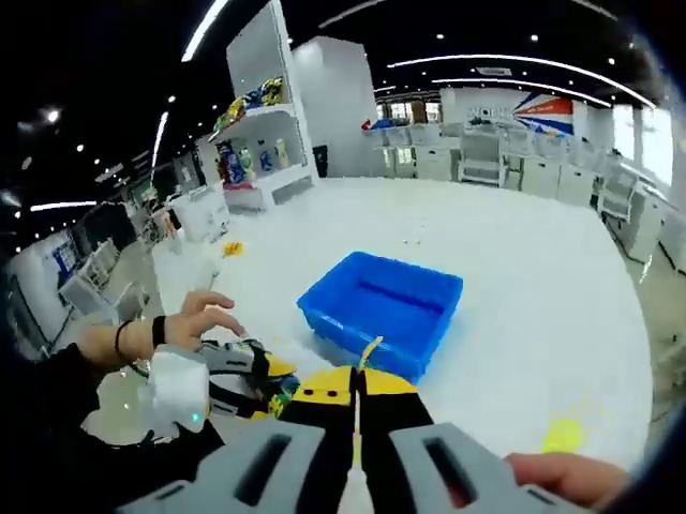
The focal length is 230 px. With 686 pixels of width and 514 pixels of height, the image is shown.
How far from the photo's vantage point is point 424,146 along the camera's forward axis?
217.8cm

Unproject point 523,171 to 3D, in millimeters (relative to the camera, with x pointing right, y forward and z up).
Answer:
(1656, 1633, 845)

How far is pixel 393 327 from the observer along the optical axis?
371 mm

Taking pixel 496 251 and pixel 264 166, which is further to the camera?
pixel 264 166

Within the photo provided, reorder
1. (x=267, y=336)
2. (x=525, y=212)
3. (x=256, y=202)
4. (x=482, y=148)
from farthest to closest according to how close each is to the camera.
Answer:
(x=482, y=148) → (x=256, y=202) → (x=525, y=212) → (x=267, y=336)

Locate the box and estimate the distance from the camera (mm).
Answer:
(384,310), 407 mm

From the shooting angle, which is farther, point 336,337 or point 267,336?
point 267,336

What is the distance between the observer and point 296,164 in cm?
120.8

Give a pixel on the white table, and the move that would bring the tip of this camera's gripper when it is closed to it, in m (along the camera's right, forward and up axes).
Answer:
(515, 257), offset (0.381, 0.324, 0.057)

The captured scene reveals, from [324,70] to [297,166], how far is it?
214.7cm

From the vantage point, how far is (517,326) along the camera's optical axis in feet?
1.009

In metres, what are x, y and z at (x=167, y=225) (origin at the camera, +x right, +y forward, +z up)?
(-1.193, 1.069, 0.209)

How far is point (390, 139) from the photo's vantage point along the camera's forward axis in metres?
2.430

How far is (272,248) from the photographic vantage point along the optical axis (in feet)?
2.298

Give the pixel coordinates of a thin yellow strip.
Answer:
(369, 351)

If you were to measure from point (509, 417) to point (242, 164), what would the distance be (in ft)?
4.428

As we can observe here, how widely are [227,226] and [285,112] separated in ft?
2.252

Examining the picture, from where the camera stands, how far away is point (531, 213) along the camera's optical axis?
609 mm

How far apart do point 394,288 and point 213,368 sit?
33.8 centimetres

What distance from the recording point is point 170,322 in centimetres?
19.0
